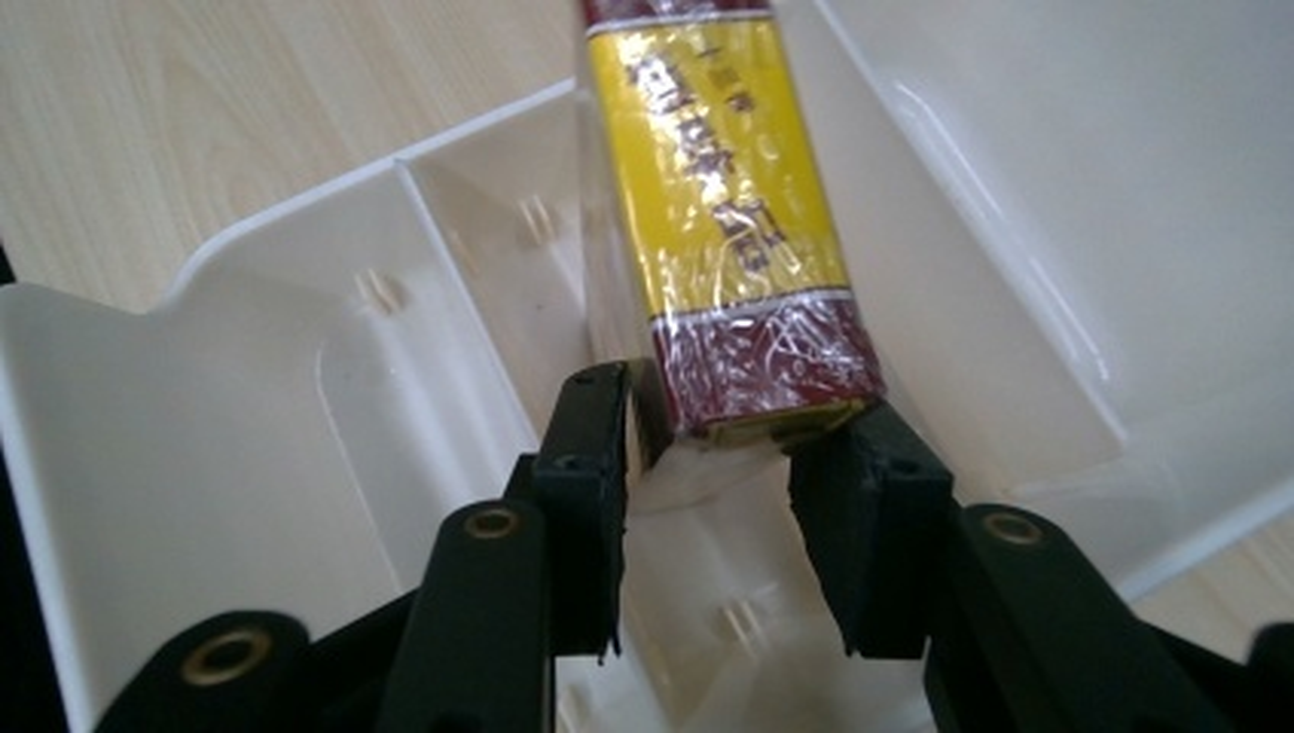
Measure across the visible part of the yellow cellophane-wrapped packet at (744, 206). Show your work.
Actual size ≈ 2.1 cm
Endpoints: (633, 241), (820, 184)
Size in the image = √((820 − 633)² + (241 − 184)²) = 195 px
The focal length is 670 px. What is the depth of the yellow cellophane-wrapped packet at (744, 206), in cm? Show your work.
Distance from the camera = focal length × actual size / size in the image = 670 × 2.1 / 195 = 7.2 cm
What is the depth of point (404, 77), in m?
0.22
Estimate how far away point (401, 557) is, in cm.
17.9
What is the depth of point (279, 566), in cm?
15.5
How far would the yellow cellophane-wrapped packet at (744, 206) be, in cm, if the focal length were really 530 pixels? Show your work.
Distance from the camera = focal length × actual size / size in the image = 530 × 2.1 / 195 = 5.7 cm
